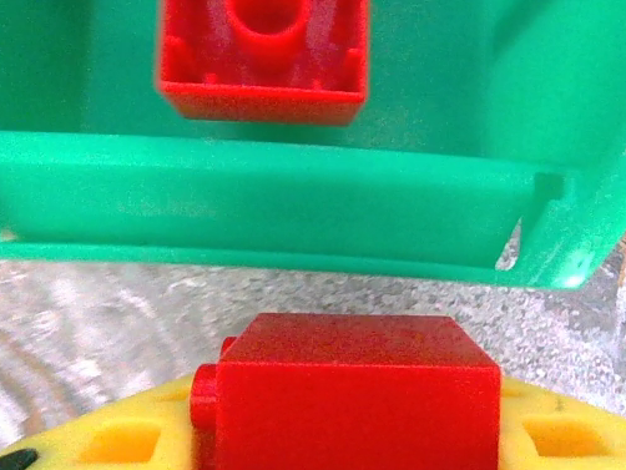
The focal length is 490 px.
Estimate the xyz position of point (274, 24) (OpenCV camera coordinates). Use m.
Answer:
(-0.007, -0.036, 0.083)

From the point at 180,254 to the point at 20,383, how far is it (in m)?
0.07

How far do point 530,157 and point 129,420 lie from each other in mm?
82

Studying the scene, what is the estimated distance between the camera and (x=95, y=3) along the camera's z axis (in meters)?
0.12

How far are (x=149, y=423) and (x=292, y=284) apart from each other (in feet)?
0.18

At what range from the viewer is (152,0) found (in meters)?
0.12

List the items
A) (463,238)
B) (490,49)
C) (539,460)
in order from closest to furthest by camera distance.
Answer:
(539,460) → (463,238) → (490,49)

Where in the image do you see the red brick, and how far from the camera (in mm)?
[354,412], 66 mm

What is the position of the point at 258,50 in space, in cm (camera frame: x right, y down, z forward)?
(-0.9, -3.0, 7.7)

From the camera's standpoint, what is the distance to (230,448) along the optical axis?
2.64 inches

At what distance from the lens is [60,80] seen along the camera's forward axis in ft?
0.35

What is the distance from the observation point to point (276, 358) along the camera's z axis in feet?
0.23

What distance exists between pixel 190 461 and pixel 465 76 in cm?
10.1

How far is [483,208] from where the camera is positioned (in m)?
0.08

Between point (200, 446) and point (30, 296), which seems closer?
point (200, 446)

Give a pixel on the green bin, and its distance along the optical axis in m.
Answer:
[248,212], 0.082 m

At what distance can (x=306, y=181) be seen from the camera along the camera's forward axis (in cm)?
7.7

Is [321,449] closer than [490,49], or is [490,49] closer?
[321,449]

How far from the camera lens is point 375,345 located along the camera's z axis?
76 millimetres
